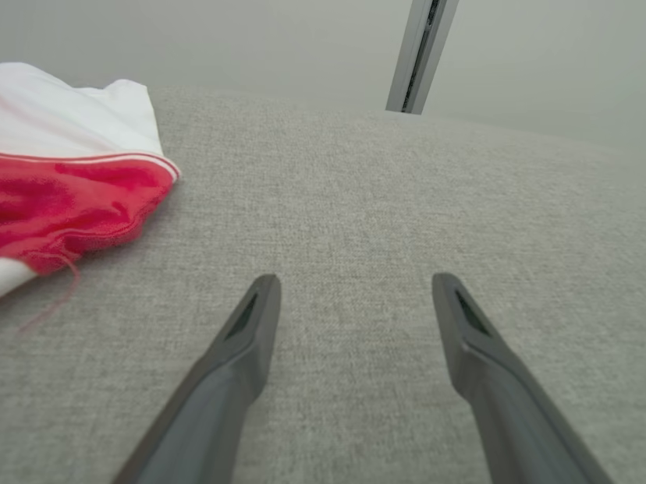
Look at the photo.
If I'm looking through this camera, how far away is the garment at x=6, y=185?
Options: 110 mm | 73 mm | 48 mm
110 mm
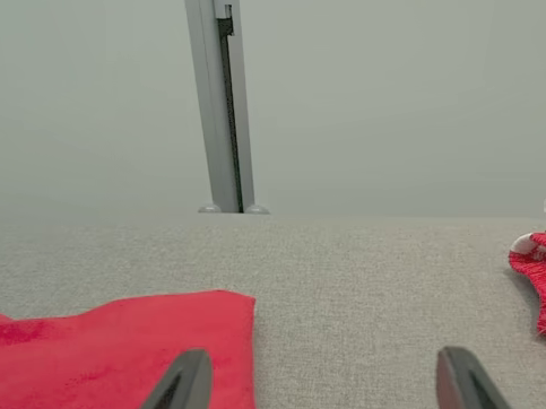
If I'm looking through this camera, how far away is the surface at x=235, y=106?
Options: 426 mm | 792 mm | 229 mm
792 mm
